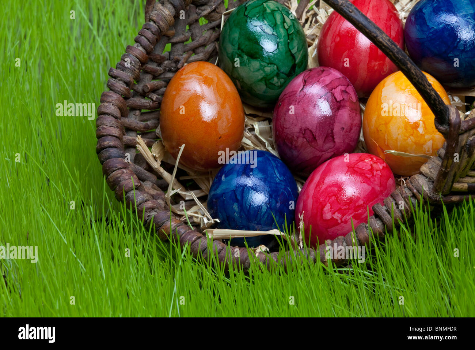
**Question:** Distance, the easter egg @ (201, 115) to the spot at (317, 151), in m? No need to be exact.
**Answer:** 0.06 m

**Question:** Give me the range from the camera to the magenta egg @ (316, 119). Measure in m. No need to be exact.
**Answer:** 0.34 m

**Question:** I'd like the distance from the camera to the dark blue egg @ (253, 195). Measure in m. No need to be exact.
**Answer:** 0.33 m

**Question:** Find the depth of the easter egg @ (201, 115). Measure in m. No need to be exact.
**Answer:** 0.35 m

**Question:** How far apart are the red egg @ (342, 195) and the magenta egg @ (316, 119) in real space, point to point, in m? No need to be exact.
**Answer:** 0.05 m

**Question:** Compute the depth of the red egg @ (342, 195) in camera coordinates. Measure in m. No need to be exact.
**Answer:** 0.32 m

